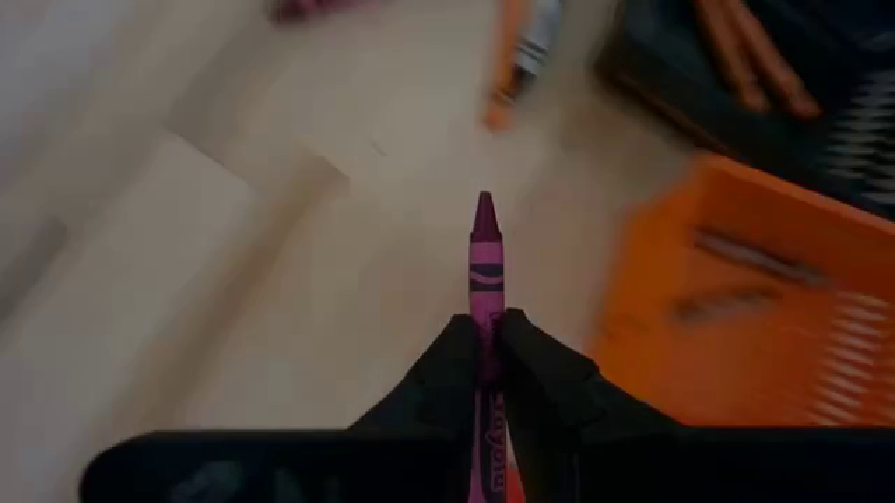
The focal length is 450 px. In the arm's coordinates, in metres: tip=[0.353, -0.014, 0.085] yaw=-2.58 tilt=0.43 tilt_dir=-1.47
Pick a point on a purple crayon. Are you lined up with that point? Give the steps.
Purple crayon: at (485, 239)
Going straight down, the gripper lands at: (433, 307)
Offset right in the picture ≈ -0.005 m, ignoring height (the point only appears right of the landing spot because of the viewpoint)
Offset up in the picture ≈ 0.022 m
Picture right, in the arm's axes = (cos(yaw), sin(yaw)) = (cos(-2.58), sin(-2.58)) = (-0.846, -0.533)
Picture up, in the arm's axes = (-sin(yaw), cos(yaw)) = (0.533, -0.846)
Move = offset right × picture right + offset up × picture up = -0.005 × (-0.846, -0.533) + 0.022 × (0.533, -0.846) = (0.016, -0.016) m
New position = tip + move = (0.353, -0.014) + (0.016, -0.016) = (0.369, -0.030) m
Length of the move = √(0.016² + (-0.016)²) = 0.023 m
Lined up (within 0.02 m)? 0.023 ≥ 0.02, so no
